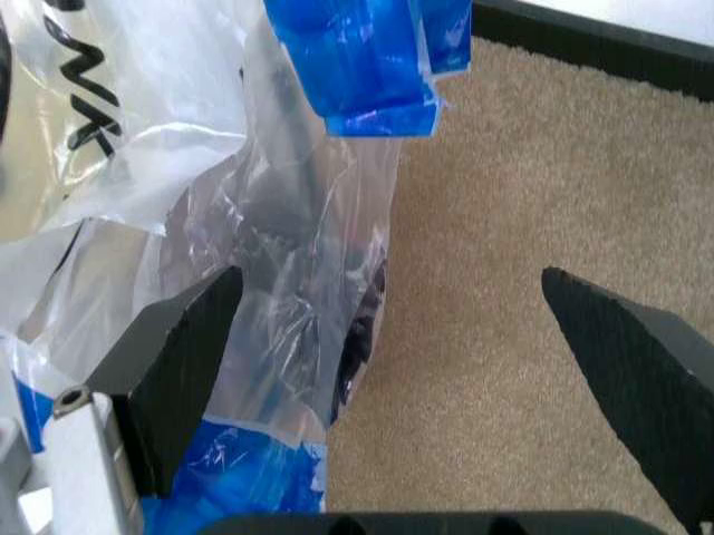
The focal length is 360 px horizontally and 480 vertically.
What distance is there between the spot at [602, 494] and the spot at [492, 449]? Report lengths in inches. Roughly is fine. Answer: 4 in.
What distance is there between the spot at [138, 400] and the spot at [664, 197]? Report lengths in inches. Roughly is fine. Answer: 19 in.
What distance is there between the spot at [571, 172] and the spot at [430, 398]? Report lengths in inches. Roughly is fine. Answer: 10 in.
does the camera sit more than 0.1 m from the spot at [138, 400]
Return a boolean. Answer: False
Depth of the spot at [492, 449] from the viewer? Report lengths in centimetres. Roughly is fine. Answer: 38 cm.
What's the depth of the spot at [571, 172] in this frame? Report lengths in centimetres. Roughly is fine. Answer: 39 cm.
